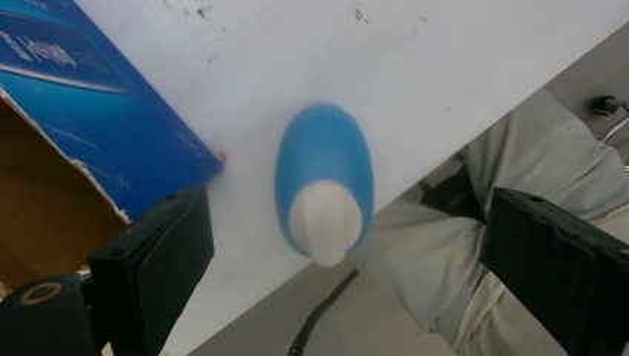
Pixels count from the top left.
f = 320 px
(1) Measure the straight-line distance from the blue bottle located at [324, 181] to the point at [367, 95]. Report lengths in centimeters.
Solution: 18.7 centimeters
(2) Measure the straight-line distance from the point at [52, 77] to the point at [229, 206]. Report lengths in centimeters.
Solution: 18.5 centimeters
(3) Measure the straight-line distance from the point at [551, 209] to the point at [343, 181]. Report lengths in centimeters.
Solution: 8.7 centimeters
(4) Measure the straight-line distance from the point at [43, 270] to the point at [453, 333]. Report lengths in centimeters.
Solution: 50.2 centimeters
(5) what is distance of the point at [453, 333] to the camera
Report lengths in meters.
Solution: 0.481 meters
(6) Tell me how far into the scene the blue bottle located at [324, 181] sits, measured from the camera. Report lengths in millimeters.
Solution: 149 millimeters
